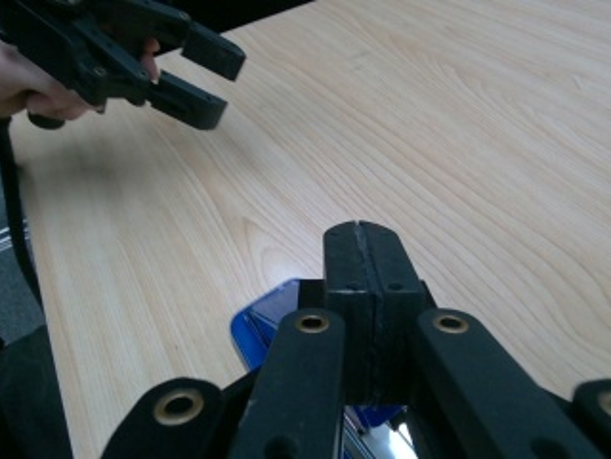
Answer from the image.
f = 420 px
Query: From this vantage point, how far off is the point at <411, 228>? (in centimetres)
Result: 25.1 cm
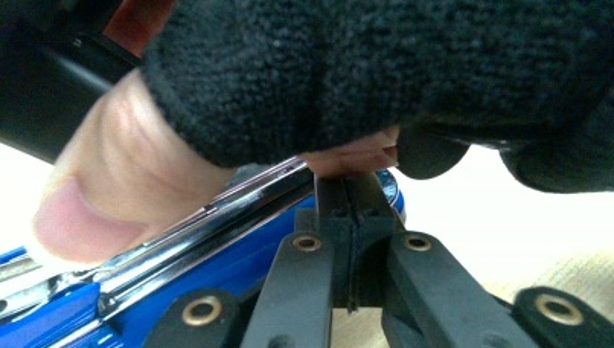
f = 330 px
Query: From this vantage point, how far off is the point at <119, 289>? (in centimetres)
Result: 8.6 cm
